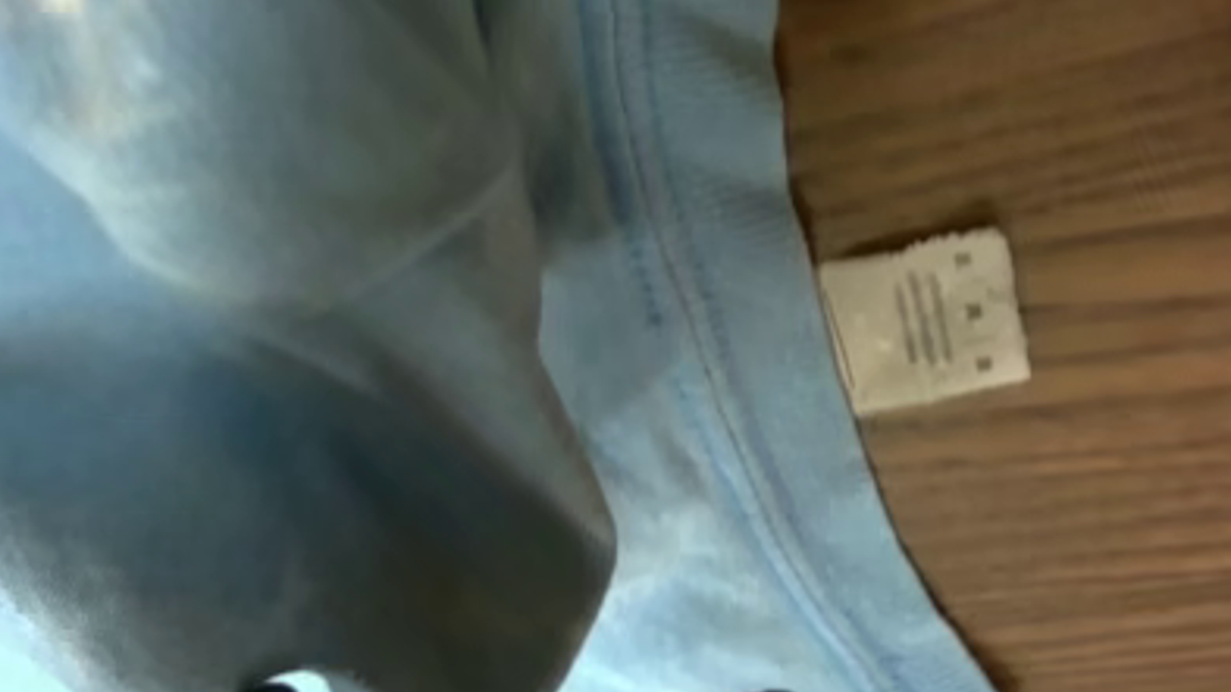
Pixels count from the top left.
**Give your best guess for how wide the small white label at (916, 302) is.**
around 24 mm

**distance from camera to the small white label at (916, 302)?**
around 137 mm

